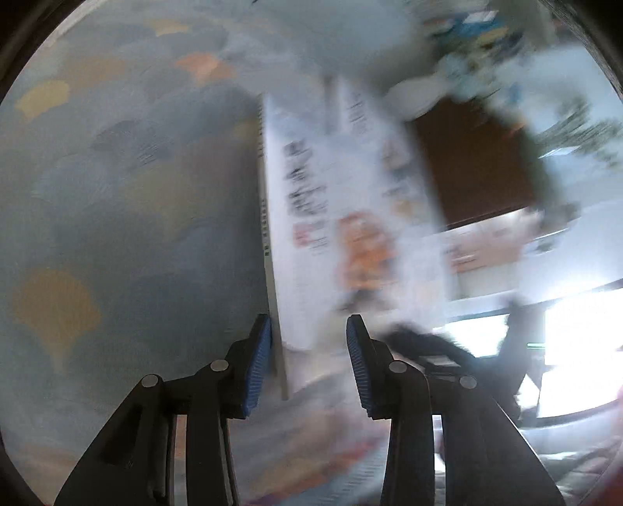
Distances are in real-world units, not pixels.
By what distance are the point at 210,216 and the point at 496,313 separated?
196.1cm

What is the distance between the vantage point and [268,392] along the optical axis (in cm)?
13.0

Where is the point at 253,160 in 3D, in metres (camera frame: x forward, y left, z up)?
(0.153, 0.038, 0.069)

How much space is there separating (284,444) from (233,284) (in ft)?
0.369

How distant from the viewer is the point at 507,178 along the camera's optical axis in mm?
357

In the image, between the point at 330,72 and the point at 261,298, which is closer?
the point at 261,298

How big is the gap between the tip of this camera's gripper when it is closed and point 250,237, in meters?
0.061

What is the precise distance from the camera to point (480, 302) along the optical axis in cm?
145.8

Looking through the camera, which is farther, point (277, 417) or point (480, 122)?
point (480, 122)

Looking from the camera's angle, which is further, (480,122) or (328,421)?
(480,122)

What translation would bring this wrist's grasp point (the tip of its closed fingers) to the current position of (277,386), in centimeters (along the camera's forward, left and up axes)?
(0.4, 1.9, -4.3)

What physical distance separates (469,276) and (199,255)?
1.874m

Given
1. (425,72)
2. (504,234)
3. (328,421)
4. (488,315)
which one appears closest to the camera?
(328,421)

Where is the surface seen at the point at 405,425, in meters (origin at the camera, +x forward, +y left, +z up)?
(0.050, -0.026, -0.045)

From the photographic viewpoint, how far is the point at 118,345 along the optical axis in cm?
8.3

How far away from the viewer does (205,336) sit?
11.5cm

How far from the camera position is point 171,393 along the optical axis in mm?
64

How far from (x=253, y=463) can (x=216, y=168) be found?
18.8 centimetres

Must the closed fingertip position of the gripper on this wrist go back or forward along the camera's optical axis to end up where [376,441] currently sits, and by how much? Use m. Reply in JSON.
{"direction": "forward", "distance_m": 0.053}

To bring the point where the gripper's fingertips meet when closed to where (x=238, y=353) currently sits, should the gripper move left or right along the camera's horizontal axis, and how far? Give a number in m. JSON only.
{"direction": "left", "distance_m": 0.027}

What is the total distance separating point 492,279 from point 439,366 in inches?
67.37

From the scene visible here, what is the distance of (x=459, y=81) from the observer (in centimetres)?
29.8

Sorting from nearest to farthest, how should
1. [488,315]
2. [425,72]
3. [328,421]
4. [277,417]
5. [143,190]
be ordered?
[143,190] → [277,417] → [328,421] → [425,72] → [488,315]

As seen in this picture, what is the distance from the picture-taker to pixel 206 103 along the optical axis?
135 millimetres

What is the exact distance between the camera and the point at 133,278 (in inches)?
3.70

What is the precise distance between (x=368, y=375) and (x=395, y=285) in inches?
6.97

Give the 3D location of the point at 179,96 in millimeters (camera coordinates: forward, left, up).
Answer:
(121, 90, 115)
